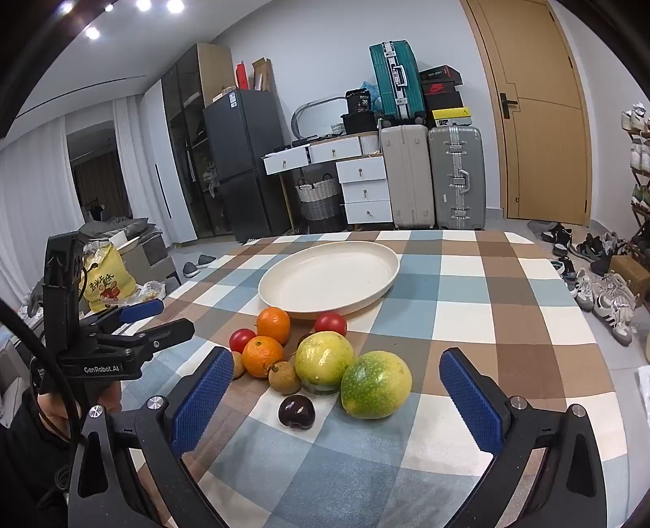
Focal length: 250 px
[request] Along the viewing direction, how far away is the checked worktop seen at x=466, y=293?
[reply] Around 277 mm.
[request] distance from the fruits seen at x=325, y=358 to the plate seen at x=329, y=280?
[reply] The distance is about 198 mm.
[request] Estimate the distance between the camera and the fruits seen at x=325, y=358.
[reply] Looks like 173 mm.
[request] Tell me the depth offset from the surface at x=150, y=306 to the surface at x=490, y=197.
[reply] 1563 mm.
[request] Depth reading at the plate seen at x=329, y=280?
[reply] Close to 364 mm.
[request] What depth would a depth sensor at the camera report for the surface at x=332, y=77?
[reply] Estimated at 1681 mm.
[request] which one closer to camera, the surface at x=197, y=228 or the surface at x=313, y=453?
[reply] The surface at x=313, y=453 is closer.
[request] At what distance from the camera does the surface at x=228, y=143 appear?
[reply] About 1884 mm from the camera.
